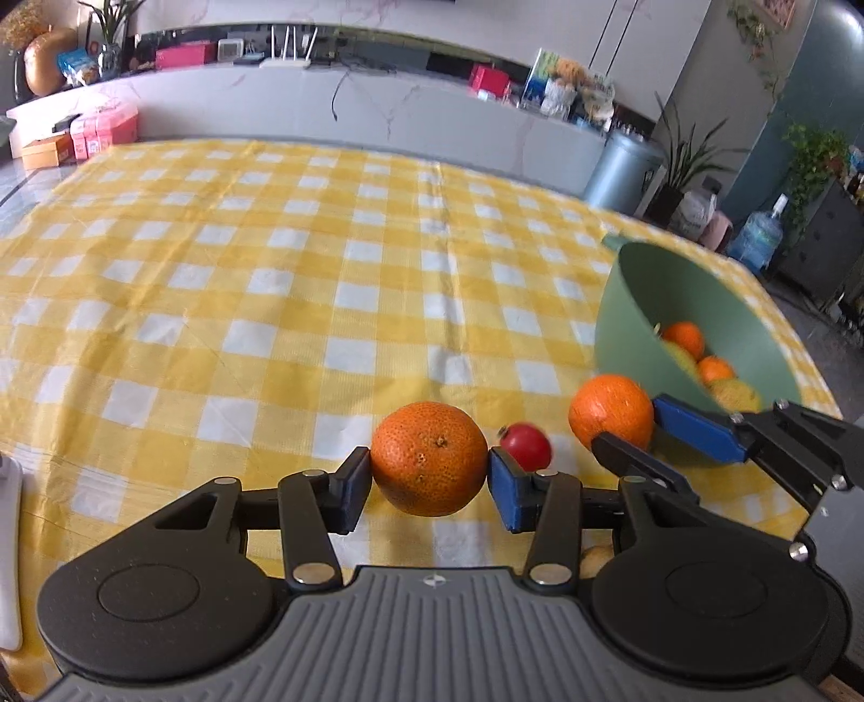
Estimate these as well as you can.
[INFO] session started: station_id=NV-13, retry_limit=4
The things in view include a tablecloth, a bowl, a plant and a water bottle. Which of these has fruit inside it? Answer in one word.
Bowl
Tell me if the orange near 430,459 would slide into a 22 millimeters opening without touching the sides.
No.
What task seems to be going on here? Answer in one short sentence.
The gripper is picking up an orange from the table.
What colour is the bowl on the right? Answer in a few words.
Muted green
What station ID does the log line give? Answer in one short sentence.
The station ID is NV-13.
